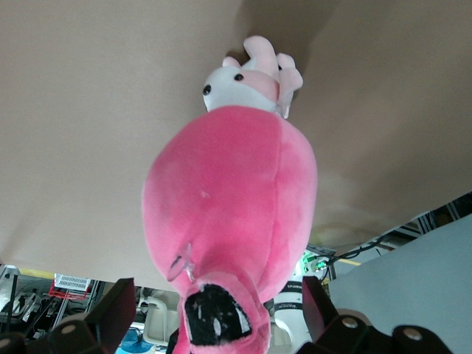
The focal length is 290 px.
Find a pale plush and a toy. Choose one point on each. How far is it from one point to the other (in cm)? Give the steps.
Pale plush: at (248, 80), depth ≈ 34.8 cm
Toy: at (228, 192), depth ≈ 20.2 cm
Offset in the image plane ≈ 13.0 cm
Depth offset = 34.8 − 20.2 = 14.6 cm
Straight-line distance = √(offset in the image plane² + depth offset²) = √(13.0² + 14.6²) = 19.5 cm
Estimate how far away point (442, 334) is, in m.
1.189
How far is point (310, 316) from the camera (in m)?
0.137
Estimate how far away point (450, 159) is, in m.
0.627
